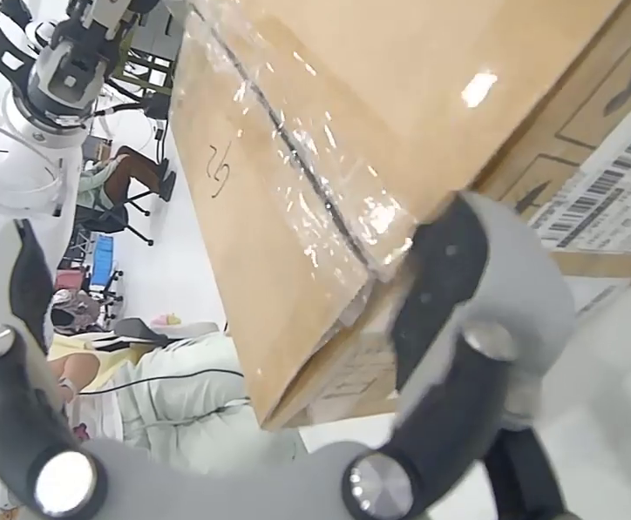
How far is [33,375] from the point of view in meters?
0.071

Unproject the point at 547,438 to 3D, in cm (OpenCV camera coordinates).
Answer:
(12.6, 9.8, 26.0)

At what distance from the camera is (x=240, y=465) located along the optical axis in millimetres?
860

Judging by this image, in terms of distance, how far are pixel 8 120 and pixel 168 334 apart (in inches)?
39.54

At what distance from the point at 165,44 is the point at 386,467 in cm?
207.0

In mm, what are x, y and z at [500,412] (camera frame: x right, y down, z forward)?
(30, 25, 78)

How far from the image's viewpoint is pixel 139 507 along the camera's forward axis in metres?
0.057

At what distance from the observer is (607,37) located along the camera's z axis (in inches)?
3.87

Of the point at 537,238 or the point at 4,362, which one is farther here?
the point at 537,238

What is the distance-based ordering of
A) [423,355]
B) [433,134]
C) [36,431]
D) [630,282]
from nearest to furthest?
[36,431] < [423,355] < [433,134] < [630,282]

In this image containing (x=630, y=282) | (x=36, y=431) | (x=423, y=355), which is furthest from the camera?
(x=630, y=282)

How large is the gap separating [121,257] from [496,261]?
14.229 feet

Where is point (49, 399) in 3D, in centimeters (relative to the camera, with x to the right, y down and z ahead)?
(-4.7, 2.5, 7.0)

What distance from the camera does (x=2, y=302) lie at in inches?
3.17

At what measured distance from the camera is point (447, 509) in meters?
0.323

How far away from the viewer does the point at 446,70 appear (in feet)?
0.394

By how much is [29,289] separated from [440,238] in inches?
3.85

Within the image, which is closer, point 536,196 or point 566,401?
point 536,196

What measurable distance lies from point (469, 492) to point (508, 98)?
11.20 inches

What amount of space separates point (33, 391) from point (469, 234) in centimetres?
9.1

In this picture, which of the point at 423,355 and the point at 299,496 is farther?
the point at 423,355

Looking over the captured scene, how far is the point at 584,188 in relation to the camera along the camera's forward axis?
0.472 ft

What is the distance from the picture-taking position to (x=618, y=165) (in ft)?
0.462
